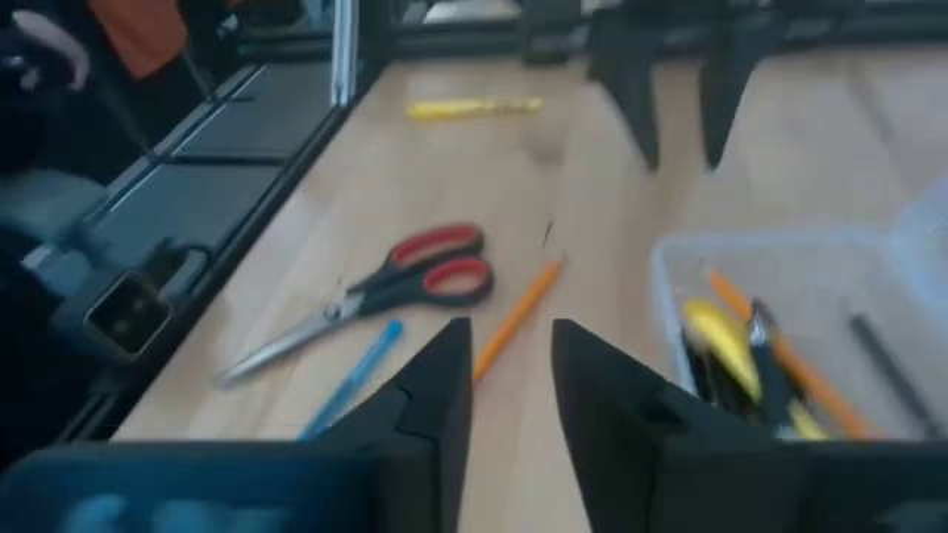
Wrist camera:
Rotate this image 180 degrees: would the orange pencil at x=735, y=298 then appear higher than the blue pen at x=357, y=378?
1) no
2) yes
1) no
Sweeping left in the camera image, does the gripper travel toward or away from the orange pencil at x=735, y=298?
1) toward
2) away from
2) away from
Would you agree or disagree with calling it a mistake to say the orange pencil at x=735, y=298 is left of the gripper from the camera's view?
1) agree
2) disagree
1) agree
